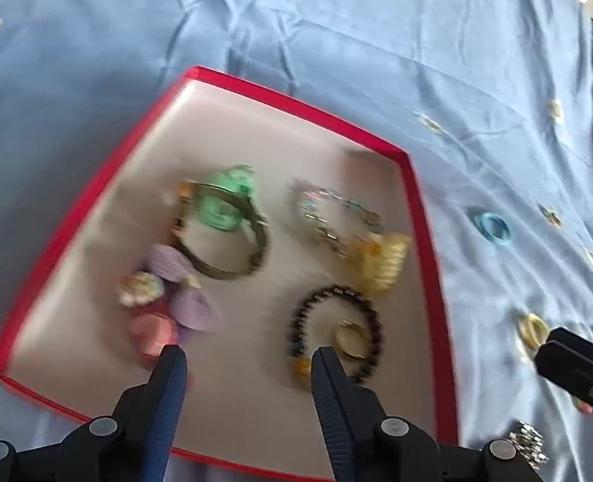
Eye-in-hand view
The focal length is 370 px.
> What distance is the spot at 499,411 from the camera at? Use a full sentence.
The spot at 499,411 sits 20.2 centimeters from the camera.
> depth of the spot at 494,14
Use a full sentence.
The spot at 494,14 lies at roughly 48.4 centimeters from the camera.
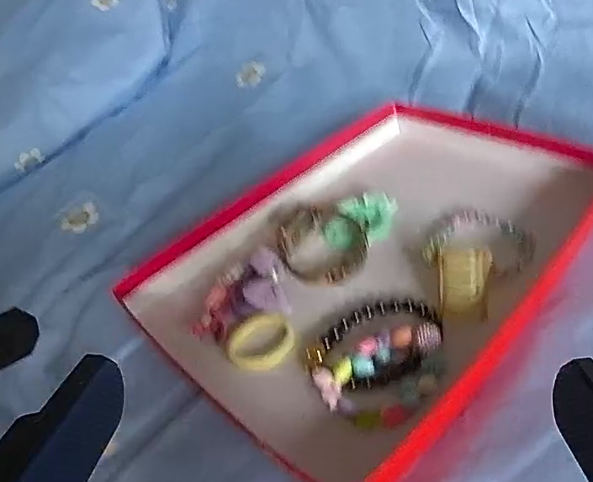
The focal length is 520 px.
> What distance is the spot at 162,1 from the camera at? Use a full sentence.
The spot at 162,1 sits 81.9 centimeters from the camera.
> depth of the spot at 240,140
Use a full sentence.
The spot at 240,140 lies at roughly 54.5 centimeters from the camera.
